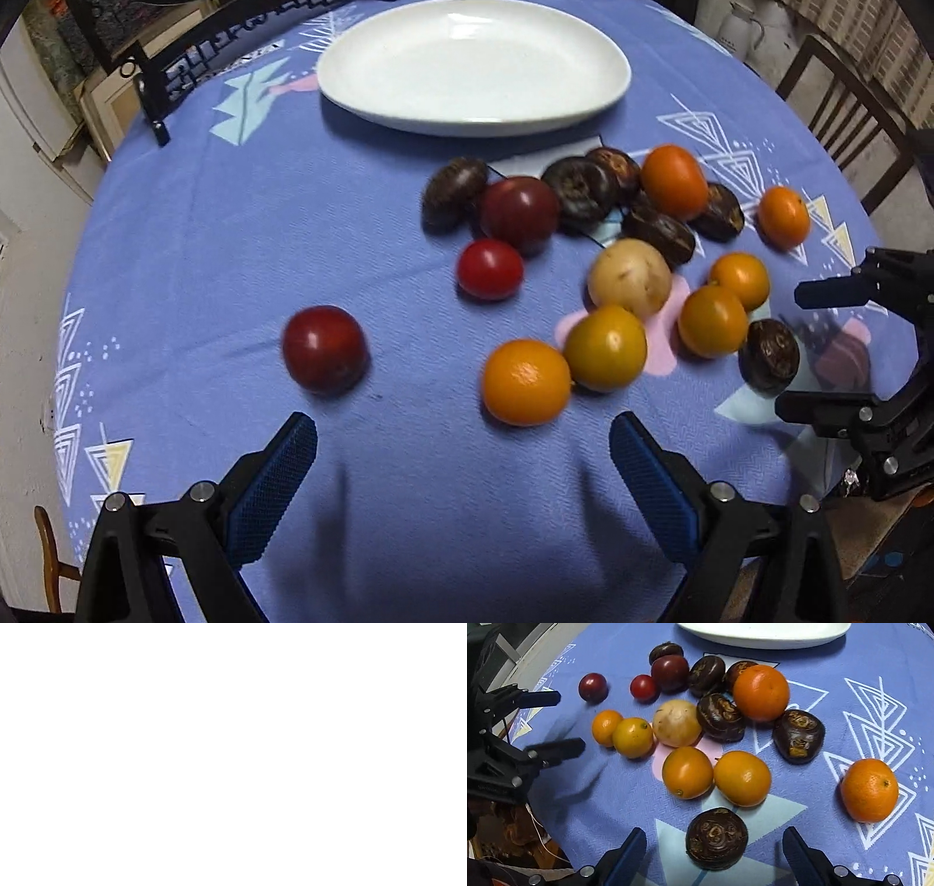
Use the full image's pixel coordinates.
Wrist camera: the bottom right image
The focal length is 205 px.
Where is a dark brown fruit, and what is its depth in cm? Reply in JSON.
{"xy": [716, 837], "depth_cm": 12.0}
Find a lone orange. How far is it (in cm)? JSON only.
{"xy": [869, 789], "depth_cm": 10.3}
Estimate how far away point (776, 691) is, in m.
0.13
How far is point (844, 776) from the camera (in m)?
0.13
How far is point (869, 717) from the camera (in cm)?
15.2
